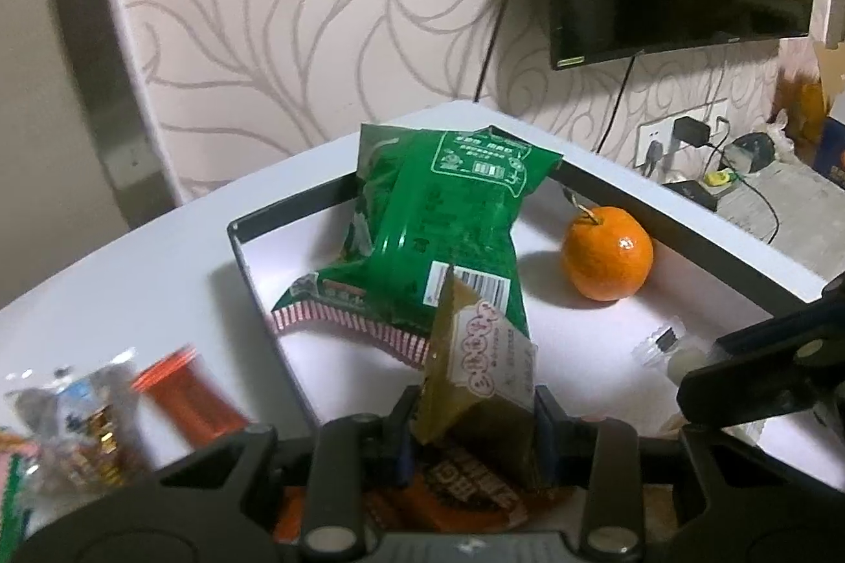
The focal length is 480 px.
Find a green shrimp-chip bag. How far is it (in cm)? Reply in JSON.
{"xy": [438, 202], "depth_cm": 18.8}
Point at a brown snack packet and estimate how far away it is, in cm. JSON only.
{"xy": [478, 387], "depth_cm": 13.3}
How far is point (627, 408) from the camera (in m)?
0.172
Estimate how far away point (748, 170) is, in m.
0.997
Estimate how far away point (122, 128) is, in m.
0.318
